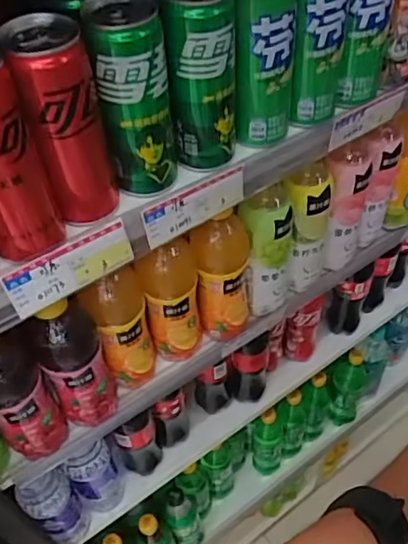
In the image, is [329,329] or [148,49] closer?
[148,49]

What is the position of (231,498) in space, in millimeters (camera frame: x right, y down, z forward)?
(58, 474, 1112)

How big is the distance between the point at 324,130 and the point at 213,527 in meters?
0.857

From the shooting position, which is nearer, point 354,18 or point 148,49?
point 148,49

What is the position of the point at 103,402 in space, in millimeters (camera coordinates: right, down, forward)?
(-107, 142, 591)

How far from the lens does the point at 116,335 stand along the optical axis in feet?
1.872

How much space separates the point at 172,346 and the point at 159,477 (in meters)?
0.318

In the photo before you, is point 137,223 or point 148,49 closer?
point 148,49

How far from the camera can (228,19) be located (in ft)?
1.391

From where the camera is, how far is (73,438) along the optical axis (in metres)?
0.615

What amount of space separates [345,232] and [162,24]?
358 mm

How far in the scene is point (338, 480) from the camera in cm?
155.9

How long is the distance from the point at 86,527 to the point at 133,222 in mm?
527

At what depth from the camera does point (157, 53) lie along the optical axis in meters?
0.414

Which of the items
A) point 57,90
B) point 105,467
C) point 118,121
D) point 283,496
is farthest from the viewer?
point 283,496

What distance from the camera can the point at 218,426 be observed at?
2.961 ft

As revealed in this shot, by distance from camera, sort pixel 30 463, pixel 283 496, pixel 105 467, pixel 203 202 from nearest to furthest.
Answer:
pixel 203 202, pixel 30 463, pixel 105 467, pixel 283 496

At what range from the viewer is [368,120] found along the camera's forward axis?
572 millimetres

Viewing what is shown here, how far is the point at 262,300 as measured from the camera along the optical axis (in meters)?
0.675

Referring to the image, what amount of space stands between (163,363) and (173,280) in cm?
13.0

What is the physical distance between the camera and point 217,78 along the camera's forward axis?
45.0cm

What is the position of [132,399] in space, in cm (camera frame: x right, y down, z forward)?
(-8.1, 14.9, 63.2)

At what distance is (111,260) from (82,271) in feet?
0.086
